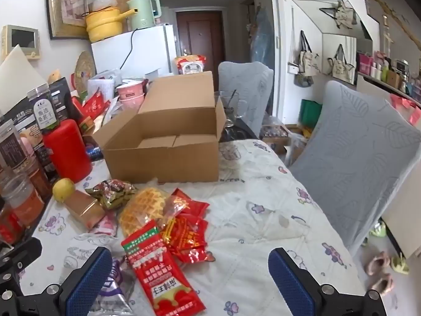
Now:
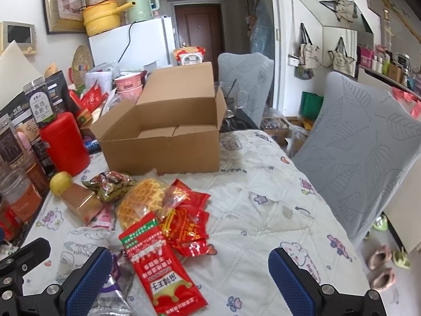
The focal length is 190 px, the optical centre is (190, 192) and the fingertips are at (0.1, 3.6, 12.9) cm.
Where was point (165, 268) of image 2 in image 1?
[165, 273]
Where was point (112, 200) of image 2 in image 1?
[114, 207]
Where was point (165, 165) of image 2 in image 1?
[165, 174]
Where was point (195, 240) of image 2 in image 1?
[194, 248]
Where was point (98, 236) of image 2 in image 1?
[101, 242]
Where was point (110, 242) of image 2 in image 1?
[112, 248]
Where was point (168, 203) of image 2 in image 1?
[168, 212]
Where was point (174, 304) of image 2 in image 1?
[174, 308]
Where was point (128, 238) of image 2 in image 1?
[130, 245]
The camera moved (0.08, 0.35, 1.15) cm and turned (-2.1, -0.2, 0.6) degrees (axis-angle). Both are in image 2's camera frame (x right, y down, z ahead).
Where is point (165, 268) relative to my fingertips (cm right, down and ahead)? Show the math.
Match in image 1: (165, 273)
Lens distortion: small
Without the rotation = (165, 273) rotated by (2.1, 0.2, -0.6) degrees = (167, 265)
Disparity in y = 265 - 268 = -3 px, too small to triangulate
Estimated depth: about 20.5 cm
Right of the camera: about -2.9 cm
Down from the camera: about 8.7 cm
From the fingertips = (right, down, depth) - fingertips = (-2.9, 8.7, 20.5) - (0.1, 3.6, 12.9) = (-3.0, 5.1, 7.6) cm
Between the fingers? no
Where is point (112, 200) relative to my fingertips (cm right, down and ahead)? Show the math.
Match in image 1: (114, 207)
Lens distortion: small
Without the rotation = (114, 207) rotated by (2.1, 0.2, -0.6) degrees = (115, 201)
Disparity in x = 115 - 112 = 3 px, too small to triangulate
Estimated depth: about 30.0 cm
Right of the camera: about -13.0 cm
Down from the camera: about 1.3 cm
From the fingertips = (right, down, depth) - fingertips = (-13.0, 1.3, 30.0) - (0.1, 3.6, 12.9) = (-13.1, -2.3, 17.1) cm
Between the fingers? no
